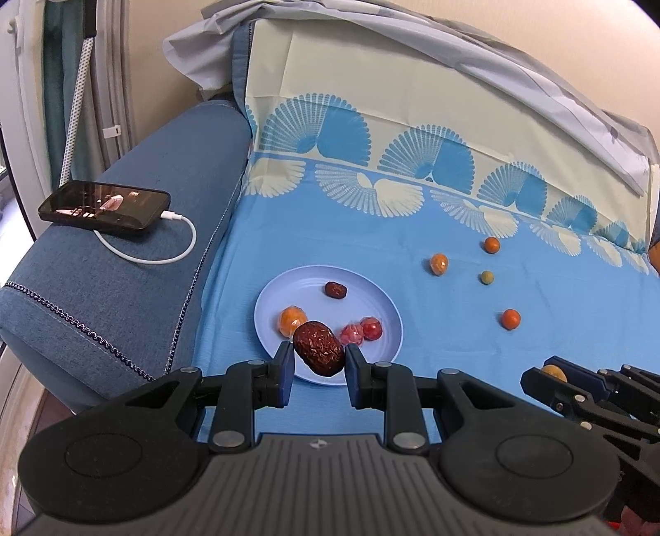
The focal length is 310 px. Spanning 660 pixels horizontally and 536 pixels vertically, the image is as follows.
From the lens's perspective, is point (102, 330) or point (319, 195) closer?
point (102, 330)

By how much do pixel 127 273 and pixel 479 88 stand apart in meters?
0.844

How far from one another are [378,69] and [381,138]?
17.9 centimetres

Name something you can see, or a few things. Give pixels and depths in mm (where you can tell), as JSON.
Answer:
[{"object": "phone", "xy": [104, 210], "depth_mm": 266}, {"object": "white cable", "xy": [157, 262]}, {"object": "wrinkled dark-red date", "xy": [319, 348], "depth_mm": 137}, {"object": "pale blue plate", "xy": [383, 307], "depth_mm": 448}, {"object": "small date", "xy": [336, 290], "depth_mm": 455}, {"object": "blue bedsheet", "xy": [433, 330], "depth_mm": 448}]

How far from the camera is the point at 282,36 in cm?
55.4

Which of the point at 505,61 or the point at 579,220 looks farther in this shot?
the point at 579,220

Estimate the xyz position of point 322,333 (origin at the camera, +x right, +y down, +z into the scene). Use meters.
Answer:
(0.001, 0.027, 0.143)

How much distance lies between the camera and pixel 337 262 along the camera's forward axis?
531mm

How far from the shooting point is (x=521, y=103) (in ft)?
2.018

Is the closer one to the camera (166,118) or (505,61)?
(505,61)

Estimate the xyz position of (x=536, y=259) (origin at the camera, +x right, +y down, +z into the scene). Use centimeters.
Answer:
(54.0, -3.8, 63.5)

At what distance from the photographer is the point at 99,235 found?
0.253 metres

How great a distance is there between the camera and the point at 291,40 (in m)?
0.561

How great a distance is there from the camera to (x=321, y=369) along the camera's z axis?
0.133 meters

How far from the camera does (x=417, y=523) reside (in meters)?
0.036

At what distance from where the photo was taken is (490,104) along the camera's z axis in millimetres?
631

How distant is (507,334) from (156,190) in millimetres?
572

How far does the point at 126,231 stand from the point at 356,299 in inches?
13.14
